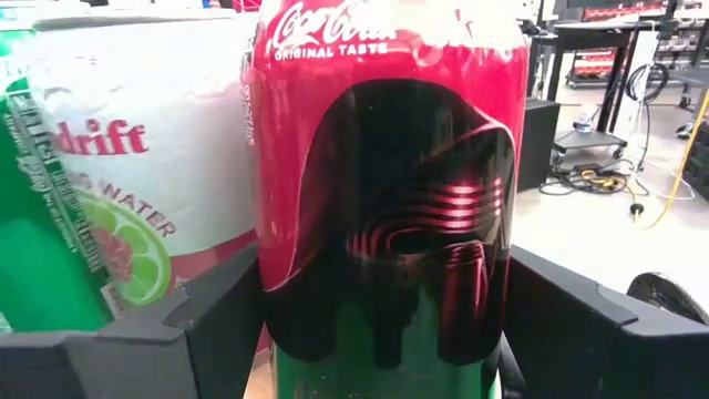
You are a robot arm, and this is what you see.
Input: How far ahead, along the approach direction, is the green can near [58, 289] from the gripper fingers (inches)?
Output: 0.4 inches
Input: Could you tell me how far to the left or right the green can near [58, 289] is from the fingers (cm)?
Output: left: 11.5 centimeters
